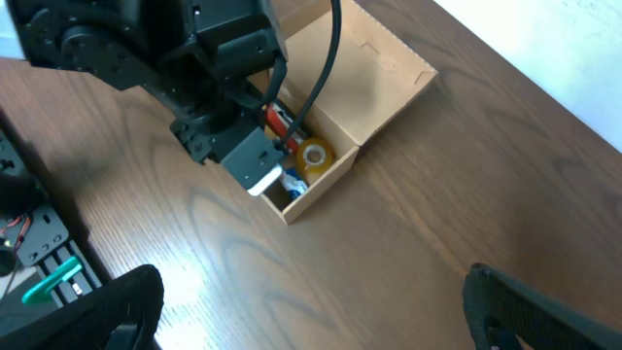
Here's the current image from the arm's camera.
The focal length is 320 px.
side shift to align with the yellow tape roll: 0.007 metres to the right.
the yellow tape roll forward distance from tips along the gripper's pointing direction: 0.395 metres.
